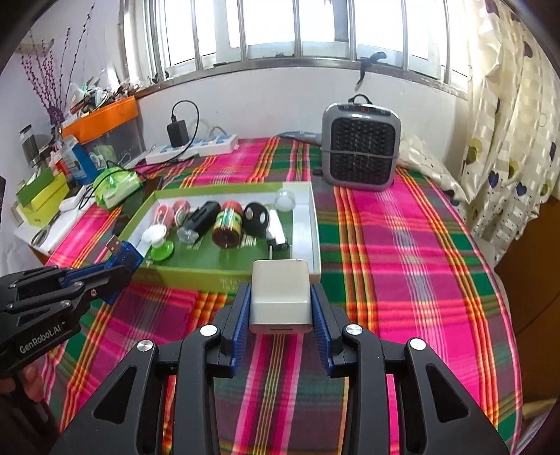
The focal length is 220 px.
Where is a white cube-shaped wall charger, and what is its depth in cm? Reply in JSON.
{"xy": [280, 291], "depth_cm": 11.0}
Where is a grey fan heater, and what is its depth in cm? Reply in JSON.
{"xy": [360, 142], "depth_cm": 26.7}
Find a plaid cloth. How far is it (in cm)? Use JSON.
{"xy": [403, 266], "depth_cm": 20.9}
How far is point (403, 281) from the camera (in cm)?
19.4
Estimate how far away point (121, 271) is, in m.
0.13
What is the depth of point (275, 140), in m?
0.52
